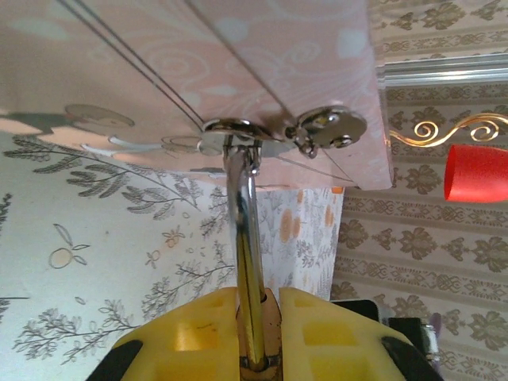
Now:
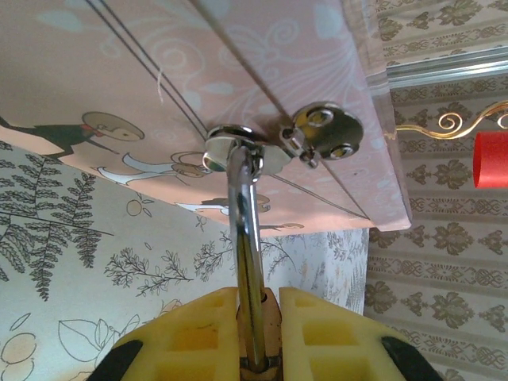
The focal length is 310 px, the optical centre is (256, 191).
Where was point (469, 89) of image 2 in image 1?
[445, 95]
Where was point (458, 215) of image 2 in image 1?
[424, 220]
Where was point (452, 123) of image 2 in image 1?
[427, 131]
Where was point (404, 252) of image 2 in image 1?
[371, 254]
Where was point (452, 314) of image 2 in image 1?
[411, 317]
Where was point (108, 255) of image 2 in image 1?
[19, 322]
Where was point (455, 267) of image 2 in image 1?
[417, 271]
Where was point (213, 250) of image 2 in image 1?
[166, 286]
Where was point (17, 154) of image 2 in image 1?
out of view
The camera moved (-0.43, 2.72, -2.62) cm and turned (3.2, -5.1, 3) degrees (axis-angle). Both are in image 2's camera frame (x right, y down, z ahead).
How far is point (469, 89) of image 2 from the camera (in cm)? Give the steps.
Match in image 1: (445, 95)
Lens distortion: small
Corrected for the turn = (445, 95) rotated by (-3.2, 5.1, -3) degrees = (476, 98)
Parallax in y = 98 - 89 = 9 px, too small to triangulate
Estimated depth ≈ 70.4 cm
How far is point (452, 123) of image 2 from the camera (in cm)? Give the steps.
Match in image 1: (427, 131)
Lens distortion: small
Corrected for the turn = (427, 131) rotated by (-3.2, 5.1, -3) degrees = (460, 136)
Parallax in y = 136 - 123 = 13 px
Pixels from centre = 136 - 191 = -55 px
Depth = (focal length × move down - pixels from centre × move ahead) / parallax = (310 × 2.72 - (-55) × (-2.62)) / 13 = (843.2 - 144.1) / 13 = 699.1 / 13 = 53.8 cm
